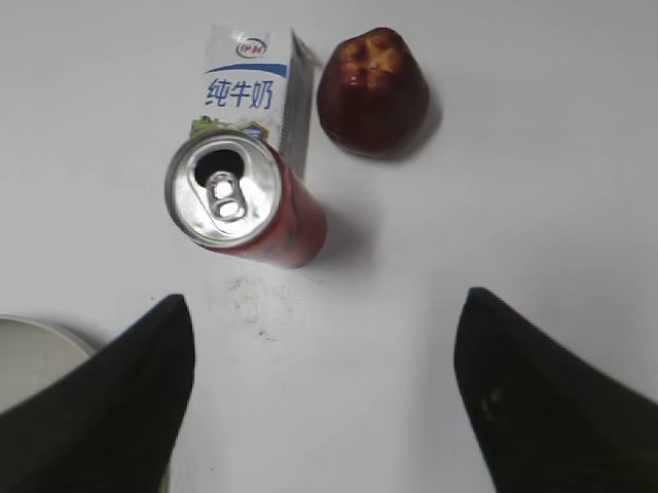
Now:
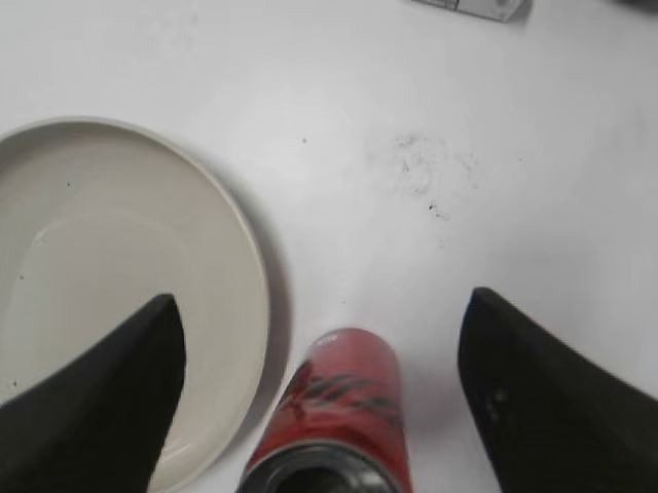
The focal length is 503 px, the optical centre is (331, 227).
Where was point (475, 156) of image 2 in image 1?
[286, 287]
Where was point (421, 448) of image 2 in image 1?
out of view
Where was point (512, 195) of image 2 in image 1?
[318, 313]
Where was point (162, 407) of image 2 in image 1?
on the gripper
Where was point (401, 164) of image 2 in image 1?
[233, 303]
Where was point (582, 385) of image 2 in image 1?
on the gripper
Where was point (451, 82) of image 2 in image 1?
hidden
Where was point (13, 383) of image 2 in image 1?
out of view
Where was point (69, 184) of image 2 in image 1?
out of view
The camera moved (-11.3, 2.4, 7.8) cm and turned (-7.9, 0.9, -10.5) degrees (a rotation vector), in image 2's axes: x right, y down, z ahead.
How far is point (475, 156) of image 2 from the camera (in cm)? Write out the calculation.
In image 1: (286, 287)
Lens distortion: small
Corrected for the turn = (286, 287) rotated by (7.9, -0.9, 10.5) degrees = (275, 208)
Parallax in x = 275 - 475 = -200 px
Pixels from centre = 275 - 331 = -56 px
Depth = (focal length * move right - pixels from centre * move ahead) / parallax = (503 * (-11.3) - (-56) * 7.8) / (-200) = (-5683.9 - (-436.8)) / (-200) = -5247.1 / (-200) = 26.2 cm
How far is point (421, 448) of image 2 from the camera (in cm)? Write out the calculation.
In image 1: out of view, so can't triangulate
Depth by eye ≈ 26.9 cm
